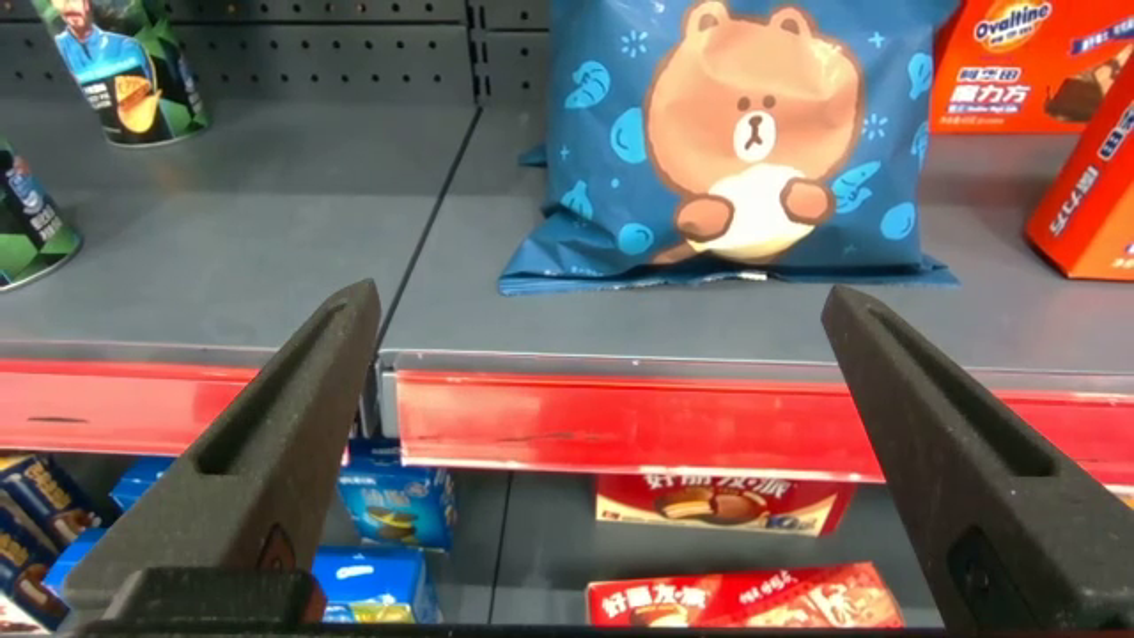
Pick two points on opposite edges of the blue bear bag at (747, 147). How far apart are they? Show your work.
Actual span ≈ 16.0 cm
Opposite edges: (546, 147), (927, 147)
Span in the image = 927 - 546 = 381 px
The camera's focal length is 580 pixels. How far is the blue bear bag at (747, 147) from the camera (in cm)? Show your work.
Distance from the camera = focal length × actual span / span in the image = 580 × 16.0 / 381 = 24.4 cm
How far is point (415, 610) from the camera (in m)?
0.475
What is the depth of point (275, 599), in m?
0.057
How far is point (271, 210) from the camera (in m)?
0.331
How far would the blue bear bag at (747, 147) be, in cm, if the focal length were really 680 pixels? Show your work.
Distance from the camera = focal length × actual span / span in the image = 680 × 16.0 / 381 = 28.6 cm
